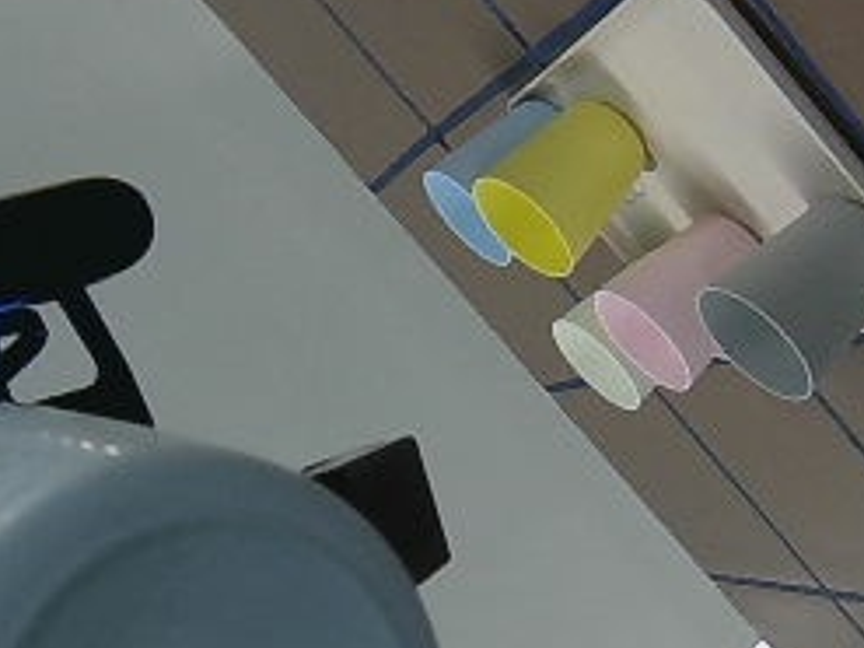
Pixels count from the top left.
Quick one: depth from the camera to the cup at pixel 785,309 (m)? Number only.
0.79
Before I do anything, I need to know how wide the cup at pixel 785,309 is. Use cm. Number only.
6
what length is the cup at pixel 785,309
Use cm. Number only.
10
